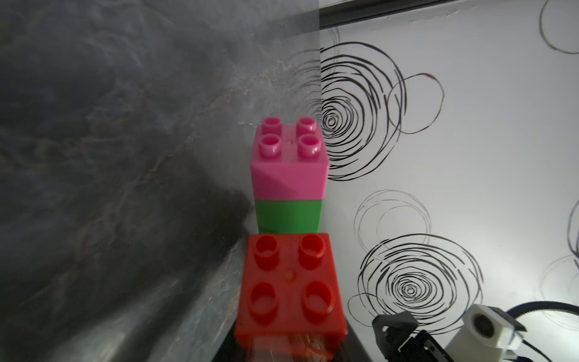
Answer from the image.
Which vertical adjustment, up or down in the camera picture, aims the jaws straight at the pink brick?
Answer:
up
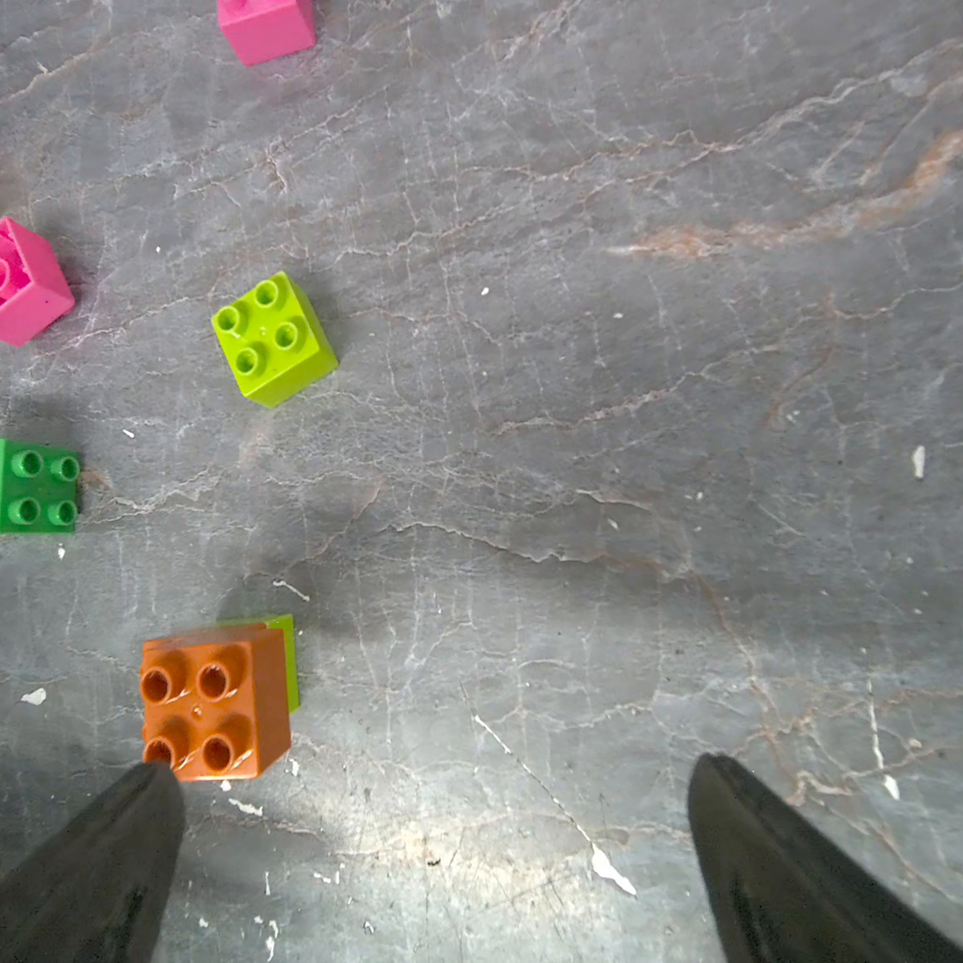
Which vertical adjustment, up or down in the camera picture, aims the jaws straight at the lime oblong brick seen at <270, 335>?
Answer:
up
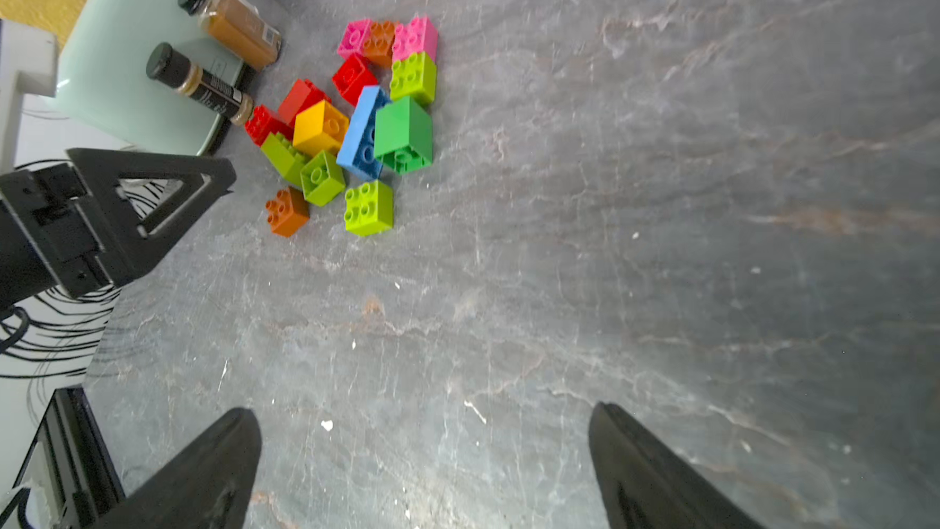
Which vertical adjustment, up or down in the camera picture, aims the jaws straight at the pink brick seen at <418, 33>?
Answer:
up
